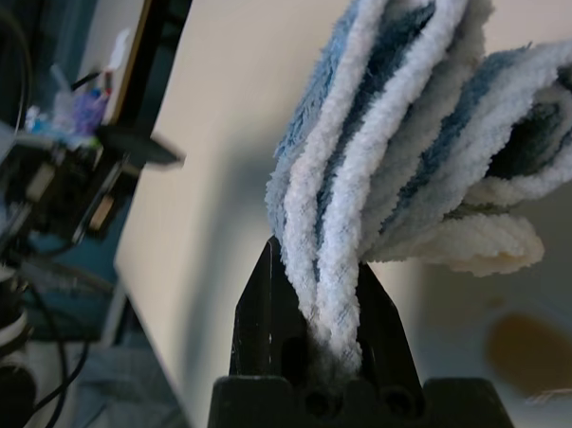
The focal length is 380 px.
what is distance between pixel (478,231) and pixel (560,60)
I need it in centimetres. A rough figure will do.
about 4 centimeters

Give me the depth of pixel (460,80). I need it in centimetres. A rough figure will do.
about 8 centimeters

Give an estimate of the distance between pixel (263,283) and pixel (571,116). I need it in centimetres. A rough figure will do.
about 8 centimeters

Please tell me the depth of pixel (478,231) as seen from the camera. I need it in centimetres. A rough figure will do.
about 10 centimeters

